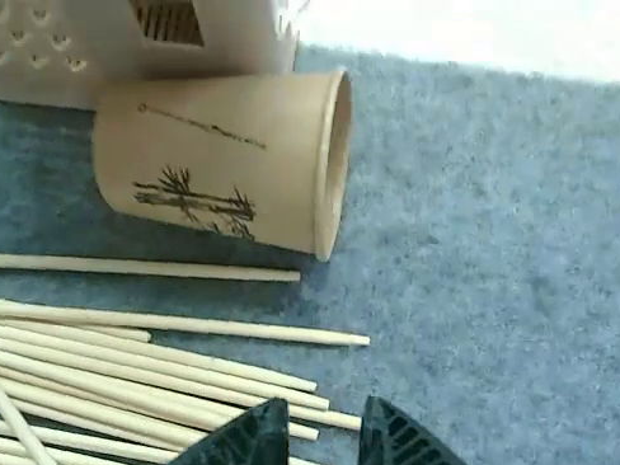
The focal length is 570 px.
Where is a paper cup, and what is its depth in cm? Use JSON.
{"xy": [240, 155], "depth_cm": 19.7}
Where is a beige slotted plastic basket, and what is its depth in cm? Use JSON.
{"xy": [37, 51], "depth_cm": 22.5}
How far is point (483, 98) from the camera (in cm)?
27.3
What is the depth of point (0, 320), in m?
0.24
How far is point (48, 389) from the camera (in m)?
0.23
